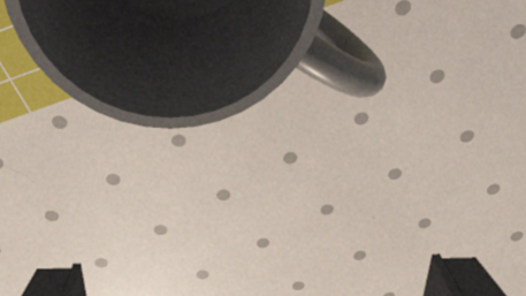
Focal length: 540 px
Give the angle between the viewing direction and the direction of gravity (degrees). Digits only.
33
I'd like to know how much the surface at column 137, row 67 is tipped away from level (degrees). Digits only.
90
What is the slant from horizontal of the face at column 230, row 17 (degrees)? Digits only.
90
